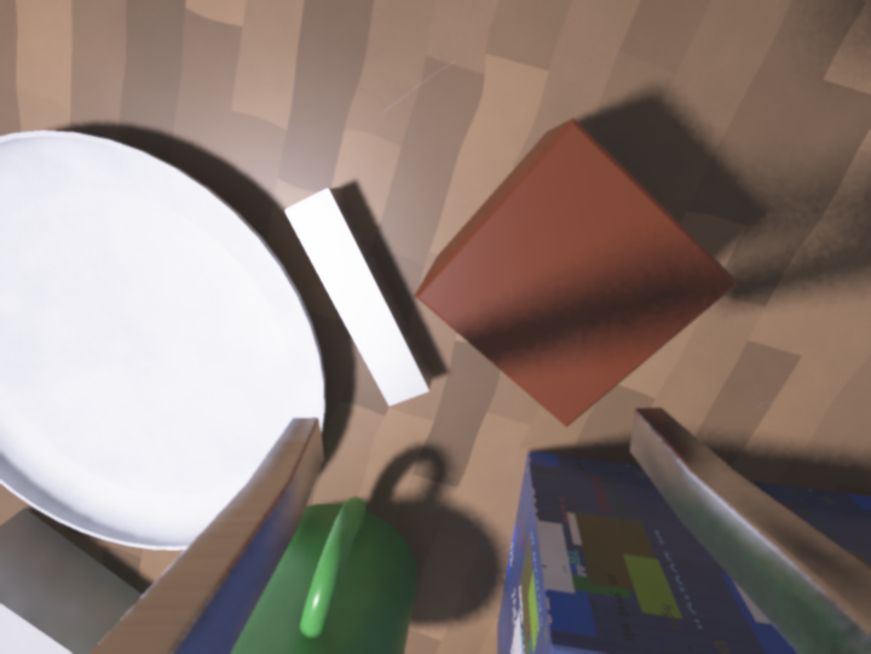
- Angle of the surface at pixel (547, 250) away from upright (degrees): 90
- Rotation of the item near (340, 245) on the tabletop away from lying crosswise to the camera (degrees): 65
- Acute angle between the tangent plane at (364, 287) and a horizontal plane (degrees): 0
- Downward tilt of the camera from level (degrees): 69
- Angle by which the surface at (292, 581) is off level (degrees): 90
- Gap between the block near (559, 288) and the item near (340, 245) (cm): 2.5
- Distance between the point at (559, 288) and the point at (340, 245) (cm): 9.2
